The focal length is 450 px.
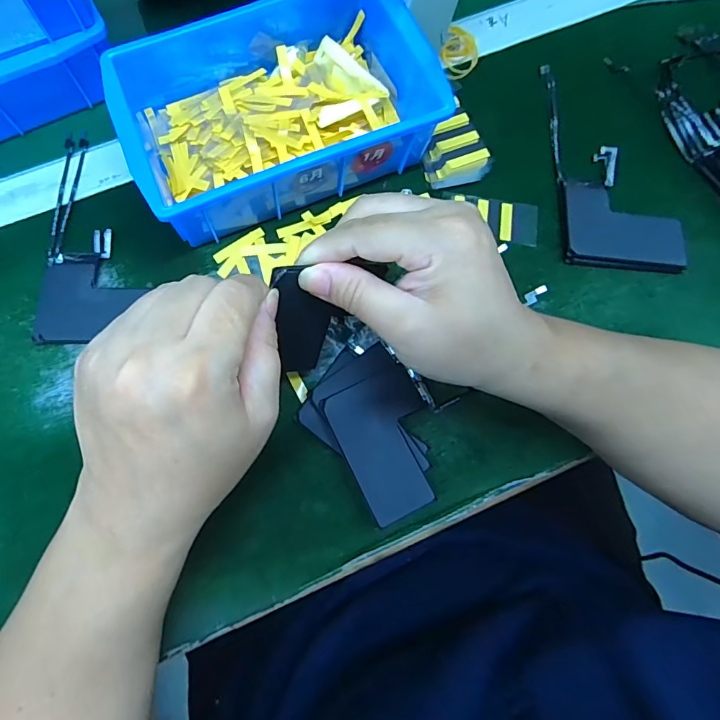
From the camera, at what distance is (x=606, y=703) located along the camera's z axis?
225 mm

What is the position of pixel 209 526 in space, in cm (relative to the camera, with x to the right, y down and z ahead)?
(-8.9, 9.5, 26.5)

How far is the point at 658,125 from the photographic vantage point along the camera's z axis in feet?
1.154

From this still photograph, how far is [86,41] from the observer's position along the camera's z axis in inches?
10.12

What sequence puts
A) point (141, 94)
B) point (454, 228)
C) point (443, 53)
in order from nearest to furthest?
point (454, 228), point (141, 94), point (443, 53)

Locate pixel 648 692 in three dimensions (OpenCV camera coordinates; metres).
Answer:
(0.117, 0.136, 0.226)

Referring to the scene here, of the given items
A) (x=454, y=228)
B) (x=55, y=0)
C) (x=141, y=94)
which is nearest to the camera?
(x=454, y=228)

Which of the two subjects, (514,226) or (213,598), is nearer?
(213,598)

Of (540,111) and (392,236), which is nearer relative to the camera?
(392,236)

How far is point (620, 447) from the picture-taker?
9.88 inches

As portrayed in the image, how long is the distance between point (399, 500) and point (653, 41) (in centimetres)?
41.1

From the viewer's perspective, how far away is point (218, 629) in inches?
10.15

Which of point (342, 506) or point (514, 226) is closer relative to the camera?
point (342, 506)

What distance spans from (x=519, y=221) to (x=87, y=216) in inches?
12.23

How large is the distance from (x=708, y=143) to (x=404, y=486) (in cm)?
32.7

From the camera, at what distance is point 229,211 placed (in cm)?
30.6

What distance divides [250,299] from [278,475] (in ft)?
0.476

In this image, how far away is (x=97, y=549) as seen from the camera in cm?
17.1

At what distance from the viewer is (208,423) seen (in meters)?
0.153

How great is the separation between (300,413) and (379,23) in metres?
0.271

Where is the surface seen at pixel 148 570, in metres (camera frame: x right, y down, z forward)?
(-0.082, 0.080, 0.174)

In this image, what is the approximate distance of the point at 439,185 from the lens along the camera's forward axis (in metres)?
0.319

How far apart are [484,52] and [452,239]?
11.01 inches
